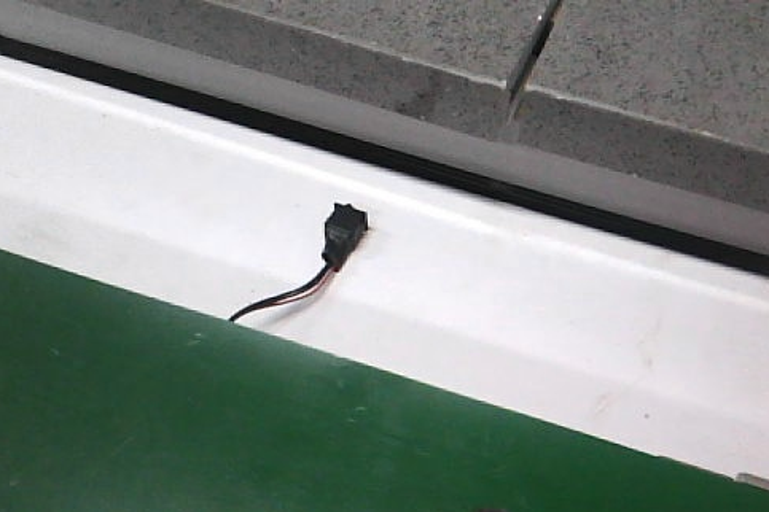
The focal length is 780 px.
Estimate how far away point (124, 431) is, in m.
0.320
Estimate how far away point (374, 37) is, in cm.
41.5
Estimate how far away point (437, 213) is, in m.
0.476
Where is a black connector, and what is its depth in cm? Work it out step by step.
Pixel: (346, 226)
Endpoints: (327, 263), (355, 208)
Apparent size = √((355 - 327)² + (263 - 208)²) = 62 px
Real size ≈ 3.8 cm
Distance = focal length × real size / apparent size = 780 × 3.8 / 62 = 47.8 cm
